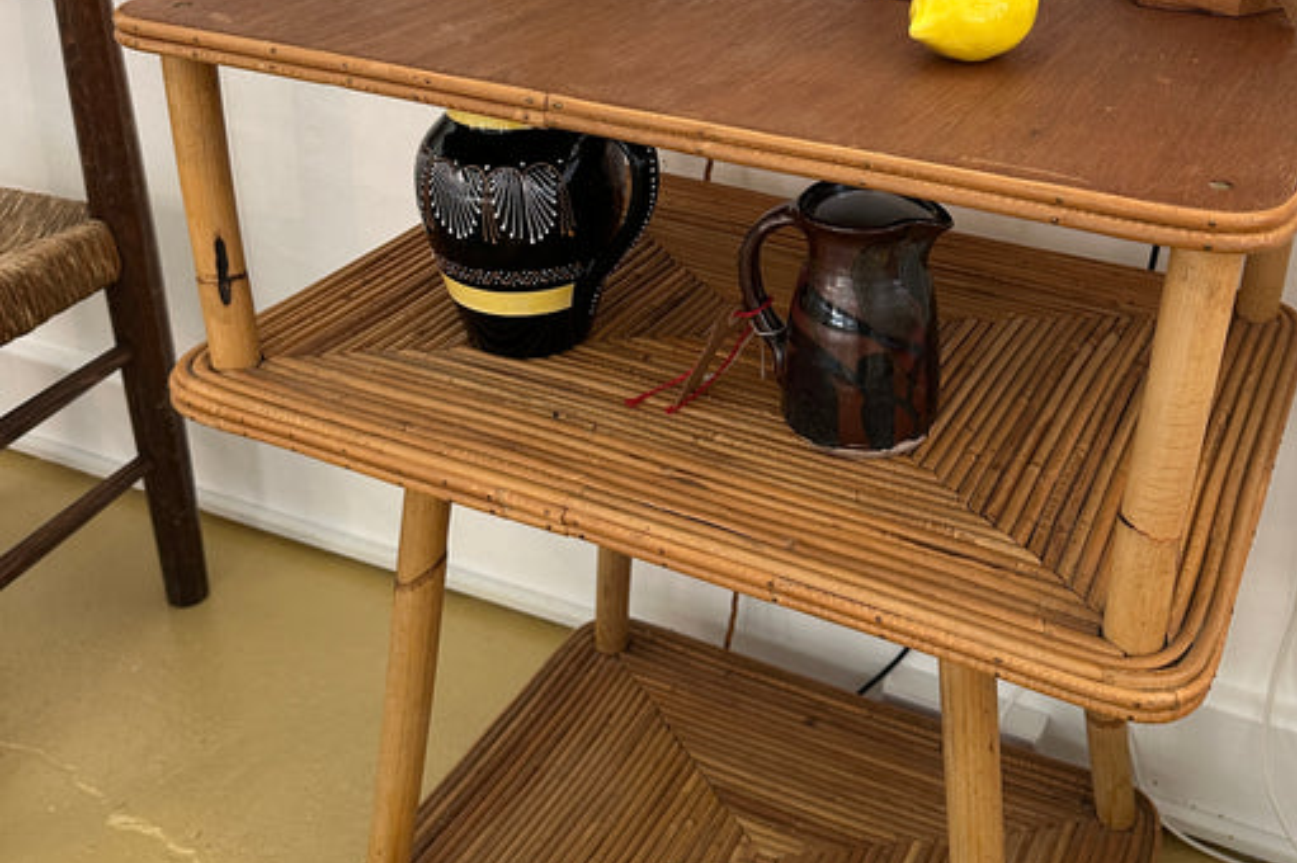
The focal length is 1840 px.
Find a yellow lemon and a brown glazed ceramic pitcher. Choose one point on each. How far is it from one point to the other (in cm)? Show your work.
Yellow lemon: at (973, 3), depth ≈ 95.9 cm
Brown glazed ceramic pitcher: at (854, 318), depth ≈ 103.0 cm
Difference in the image plane ≈ 17.8 cm
Depth difference = 103.0 - 95.9 = 7.1 cm
Total distance = sqrt(difference in the image plane^2 + depth difference^2) = sqrt(17.8^2 + 7.1^2) = 19.2 cm
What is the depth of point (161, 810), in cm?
156.5
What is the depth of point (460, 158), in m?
1.102
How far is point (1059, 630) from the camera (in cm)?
93.6
